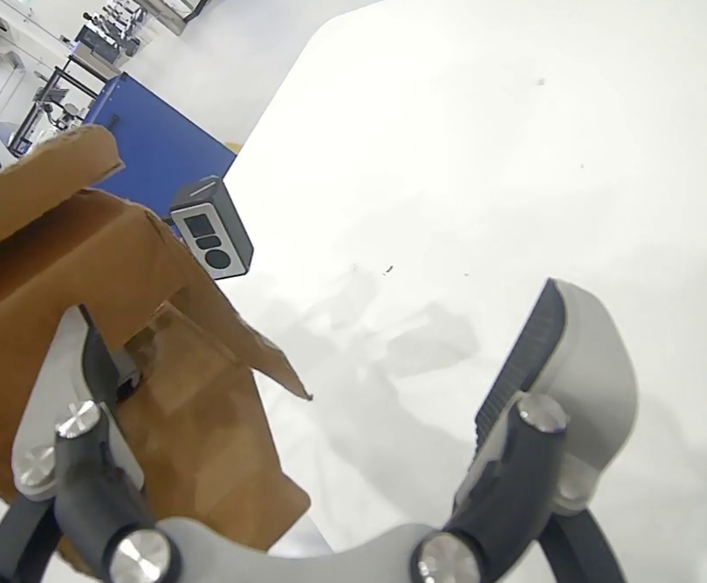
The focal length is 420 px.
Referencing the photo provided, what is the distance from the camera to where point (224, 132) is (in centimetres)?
275.4

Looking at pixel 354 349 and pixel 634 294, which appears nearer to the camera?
pixel 634 294

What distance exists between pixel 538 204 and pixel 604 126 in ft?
0.241

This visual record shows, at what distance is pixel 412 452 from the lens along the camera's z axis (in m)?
0.307

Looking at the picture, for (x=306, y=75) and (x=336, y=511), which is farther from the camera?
(x=306, y=75)

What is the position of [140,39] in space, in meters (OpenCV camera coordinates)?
(-2.770, -3.374, 5.030)

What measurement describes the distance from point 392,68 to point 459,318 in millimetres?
371

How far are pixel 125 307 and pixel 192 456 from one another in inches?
2.93

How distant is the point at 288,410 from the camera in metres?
0.393

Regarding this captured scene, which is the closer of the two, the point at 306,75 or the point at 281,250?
the point at 281,250

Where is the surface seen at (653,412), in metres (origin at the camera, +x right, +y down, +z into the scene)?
(0.157, 0.063, 0.240)

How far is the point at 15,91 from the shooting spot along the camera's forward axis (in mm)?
4576

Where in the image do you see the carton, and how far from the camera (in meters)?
(6, 364), 0.095 meters

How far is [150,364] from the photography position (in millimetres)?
175

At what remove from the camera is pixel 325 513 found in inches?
12.81

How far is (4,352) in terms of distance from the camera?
9.4 centimetres

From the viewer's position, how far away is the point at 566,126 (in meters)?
0.348

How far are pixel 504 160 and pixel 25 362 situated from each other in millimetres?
371
